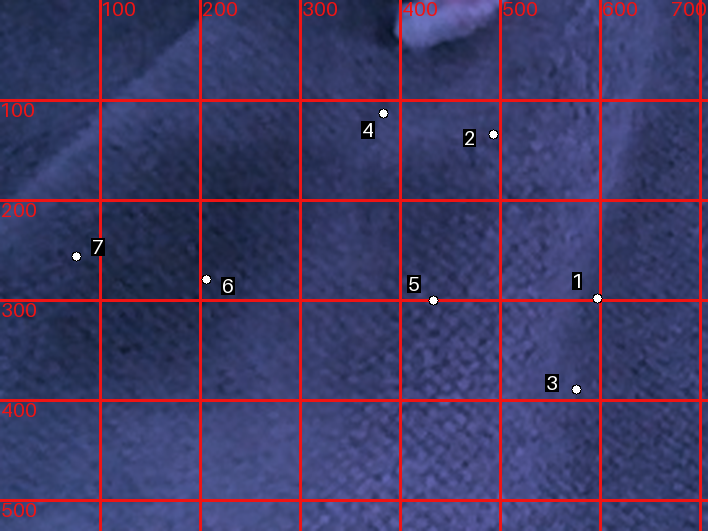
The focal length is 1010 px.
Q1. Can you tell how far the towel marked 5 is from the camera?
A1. ~14.1 cm

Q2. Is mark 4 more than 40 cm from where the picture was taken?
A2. No

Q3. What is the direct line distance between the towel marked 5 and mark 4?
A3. ~2.9 cm

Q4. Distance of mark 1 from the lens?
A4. ~14.8 cm

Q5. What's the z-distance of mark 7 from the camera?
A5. ~14.5 cm

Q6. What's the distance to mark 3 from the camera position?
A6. ~14.5 cm

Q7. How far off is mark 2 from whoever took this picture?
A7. ~14.4 cm

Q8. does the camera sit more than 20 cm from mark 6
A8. No

